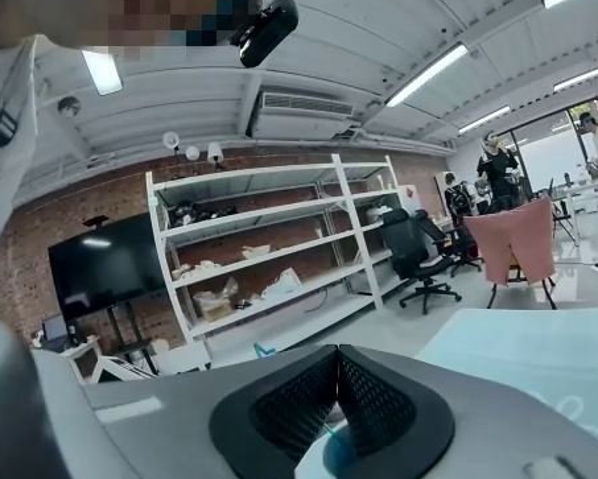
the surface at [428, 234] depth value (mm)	2491
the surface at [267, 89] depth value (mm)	2102
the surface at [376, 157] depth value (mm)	3548
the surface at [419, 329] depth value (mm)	1427
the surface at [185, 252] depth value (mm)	2154
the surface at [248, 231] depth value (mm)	2450
